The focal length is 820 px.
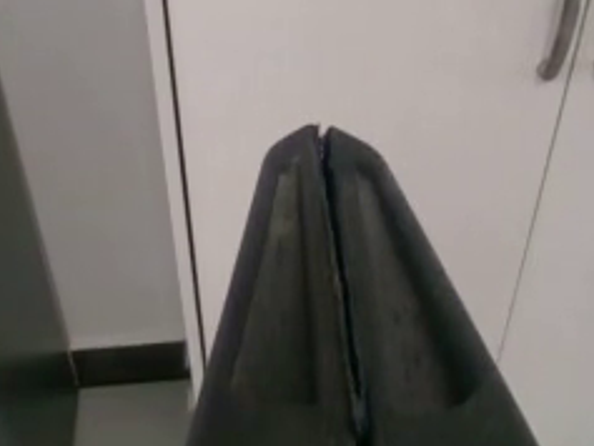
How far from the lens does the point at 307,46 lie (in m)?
0.48

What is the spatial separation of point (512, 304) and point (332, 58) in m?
0.29

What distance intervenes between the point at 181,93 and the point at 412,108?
14.7 cm

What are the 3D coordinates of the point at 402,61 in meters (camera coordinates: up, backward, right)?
(0.099, -0.502, 0.064)

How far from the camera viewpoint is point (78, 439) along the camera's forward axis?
3.294 feet

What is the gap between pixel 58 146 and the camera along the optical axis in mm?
824

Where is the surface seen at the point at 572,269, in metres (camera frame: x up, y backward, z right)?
(-0.036, -0.653, 0.215)

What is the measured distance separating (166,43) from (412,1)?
145mm

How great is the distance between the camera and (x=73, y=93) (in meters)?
0.78

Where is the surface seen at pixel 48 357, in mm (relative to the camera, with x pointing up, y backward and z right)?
(-149, -907, -277)

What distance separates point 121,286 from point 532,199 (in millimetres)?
541

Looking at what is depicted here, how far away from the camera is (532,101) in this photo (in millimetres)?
535

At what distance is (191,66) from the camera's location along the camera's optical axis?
1.586 ft

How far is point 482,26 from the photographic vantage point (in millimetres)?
492

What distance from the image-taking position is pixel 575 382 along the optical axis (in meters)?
0.76

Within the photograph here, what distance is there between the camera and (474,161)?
1.848ft

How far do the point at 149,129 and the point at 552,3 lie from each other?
0.45 m
